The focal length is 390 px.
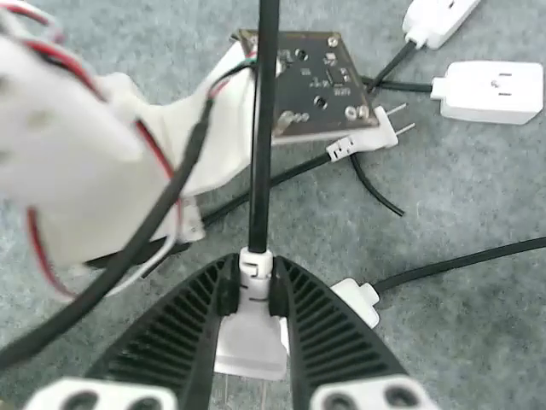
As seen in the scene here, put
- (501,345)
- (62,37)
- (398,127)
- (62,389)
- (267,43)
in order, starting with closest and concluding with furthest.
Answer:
(62,389) → (267,43) → (501,345) → (398,127) → (62,37)

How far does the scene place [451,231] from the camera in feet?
0.726

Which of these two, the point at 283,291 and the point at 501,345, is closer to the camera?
the point at 283,291

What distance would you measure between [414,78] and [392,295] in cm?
13.3

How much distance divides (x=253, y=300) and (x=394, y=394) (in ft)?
0.186

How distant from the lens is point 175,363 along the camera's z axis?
8.4cm

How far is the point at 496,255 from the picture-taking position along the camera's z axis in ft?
0.708

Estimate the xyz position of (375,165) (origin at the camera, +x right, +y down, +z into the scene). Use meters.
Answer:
(0.064, -0.021, 0.233)

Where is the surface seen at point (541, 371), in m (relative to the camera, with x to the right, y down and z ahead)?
(0.143, 0.090, 0.202)

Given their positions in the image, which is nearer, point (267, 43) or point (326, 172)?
point (267, 43)

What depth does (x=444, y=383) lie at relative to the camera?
0.205 metres

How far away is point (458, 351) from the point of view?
20.8cm

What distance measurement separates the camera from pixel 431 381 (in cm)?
20.6

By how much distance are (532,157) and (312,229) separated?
0.441 feet

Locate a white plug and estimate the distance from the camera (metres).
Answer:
(249,346), 0.124 metres

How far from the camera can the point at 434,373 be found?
20.6cm

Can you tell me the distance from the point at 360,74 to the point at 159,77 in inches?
5.30

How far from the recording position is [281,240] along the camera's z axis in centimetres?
22.9
